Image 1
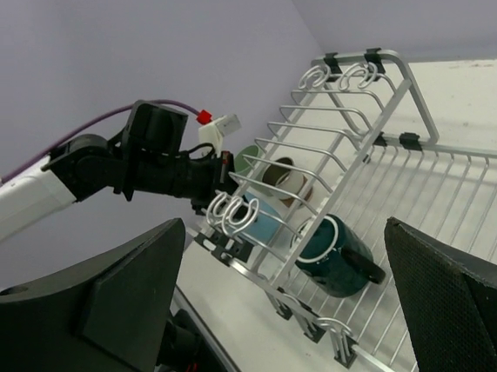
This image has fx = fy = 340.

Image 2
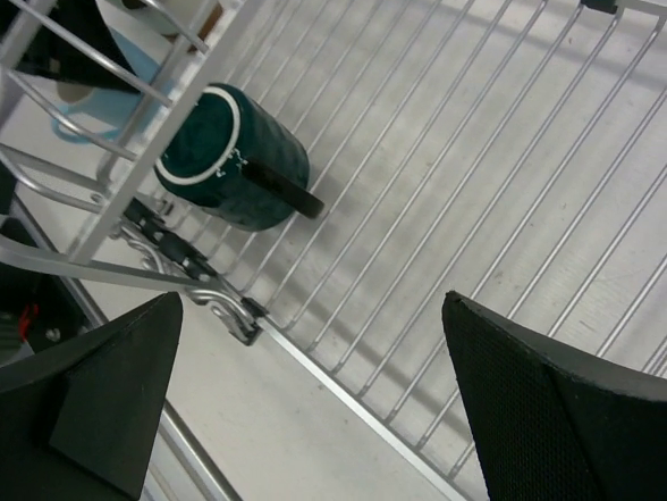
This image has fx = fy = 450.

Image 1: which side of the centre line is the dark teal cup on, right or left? right
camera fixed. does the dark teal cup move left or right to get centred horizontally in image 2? right
